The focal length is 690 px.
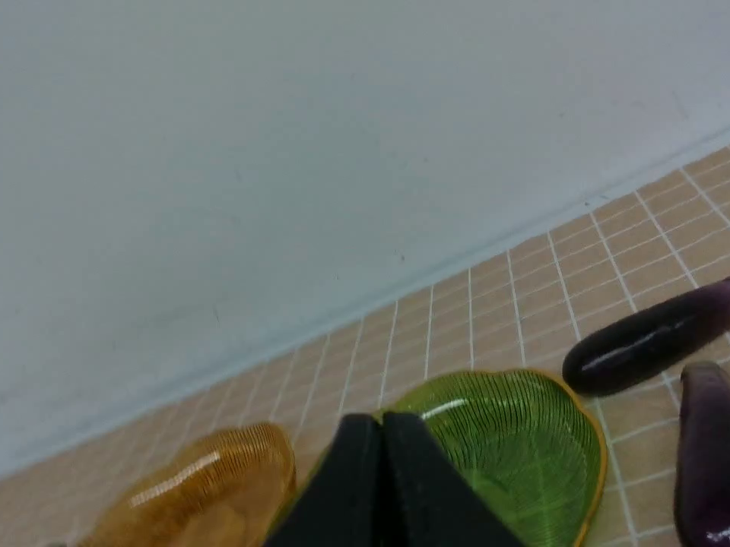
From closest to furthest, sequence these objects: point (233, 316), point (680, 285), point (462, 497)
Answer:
point (462, 497)
point (680, 285)
point (233, 316)

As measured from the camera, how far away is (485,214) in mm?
586

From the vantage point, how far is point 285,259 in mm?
614

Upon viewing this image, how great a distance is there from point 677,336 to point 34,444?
0.651m

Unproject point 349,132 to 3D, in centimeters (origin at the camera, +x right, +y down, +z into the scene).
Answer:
(-1.2, -11.2, 55.2)

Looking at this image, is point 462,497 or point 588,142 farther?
point 588,142

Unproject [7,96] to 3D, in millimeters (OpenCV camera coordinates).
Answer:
(-284, -140, 551)

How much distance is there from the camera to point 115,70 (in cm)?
53.7

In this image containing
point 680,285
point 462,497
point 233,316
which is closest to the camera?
point 462,497

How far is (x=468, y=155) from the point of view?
560mm

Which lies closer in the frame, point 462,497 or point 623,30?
point 462,497

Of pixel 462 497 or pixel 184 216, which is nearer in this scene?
pixel 462 497

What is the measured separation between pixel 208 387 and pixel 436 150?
0.322 meters

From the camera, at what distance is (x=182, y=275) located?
62.6 centimetres

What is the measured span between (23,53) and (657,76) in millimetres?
482

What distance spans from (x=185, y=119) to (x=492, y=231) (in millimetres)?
270

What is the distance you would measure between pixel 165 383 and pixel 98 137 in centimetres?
25.3

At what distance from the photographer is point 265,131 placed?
0.553 metres

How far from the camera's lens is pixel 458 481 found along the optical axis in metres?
0.090

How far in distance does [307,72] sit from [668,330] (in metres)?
0.321

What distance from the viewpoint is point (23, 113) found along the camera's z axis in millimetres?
558

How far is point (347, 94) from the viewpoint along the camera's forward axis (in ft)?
1.754

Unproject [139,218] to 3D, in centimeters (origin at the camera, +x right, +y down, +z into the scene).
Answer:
(-19.5, -4.8, 59.8)
